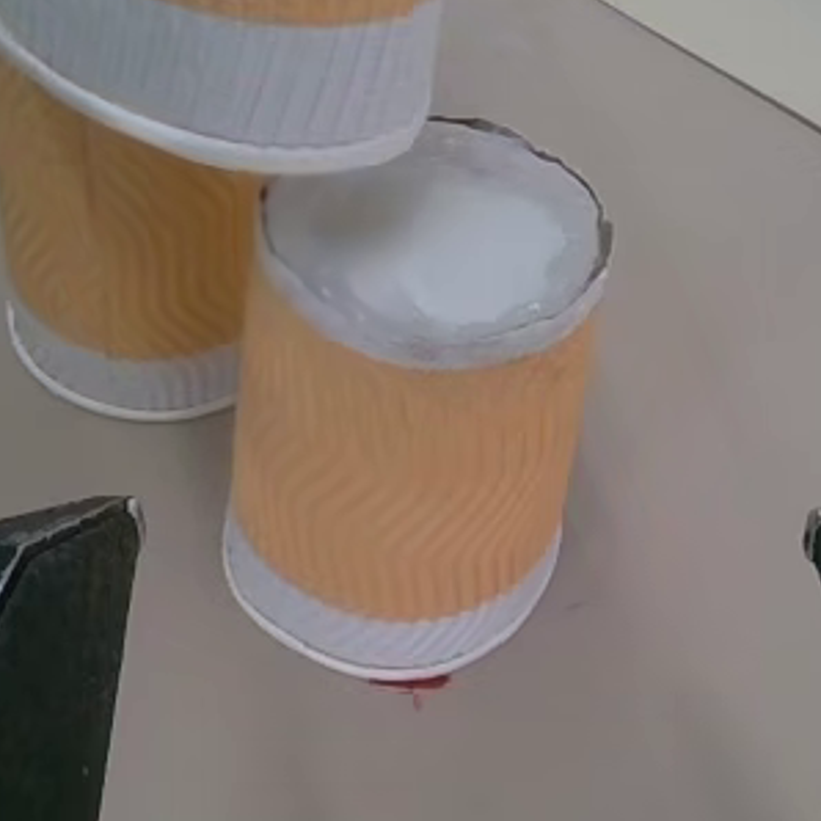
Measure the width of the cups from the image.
Close to 0.061m.
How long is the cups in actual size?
Somewhere around 0.106m.
